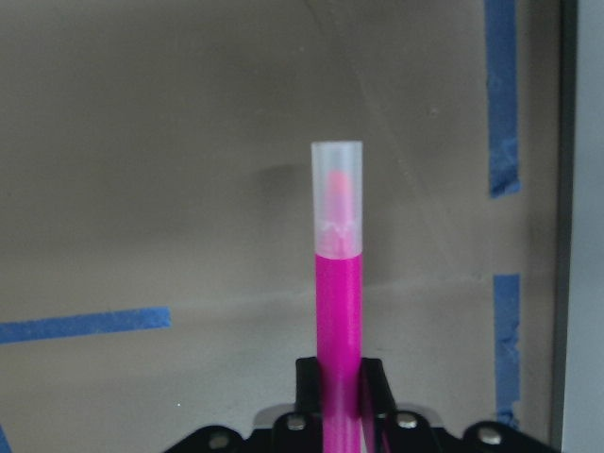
Input: What's the distance from my viewpoint to point (88, 380), in meters? Number only.
Output: 0.199
Input: what depth is point (407, 327) at
Measure in meters. Number only.
Output: 0.181
Input: What is the depth value of point (308, 44), in meters? Number only.
Output: 0.152
Input: How far back from the lens is point (422, 307), in meters? Number only.
Output: 0.178
Input: Report the point-to-point distance between point (308, 44) and point (422, 307). Measure in meters. Number only.
Output: 0.110
Input: Find the distance between point (457, 367) and the camera. Measure in meters. Number only.
Output: 0.185
Input: What's the camera's distance to point (385, 310), in meters? Number only.
Output: 0.179
Input: Need depth of point (379, 200) from the camera. Measure in meters. Number only.
Output: 0.166
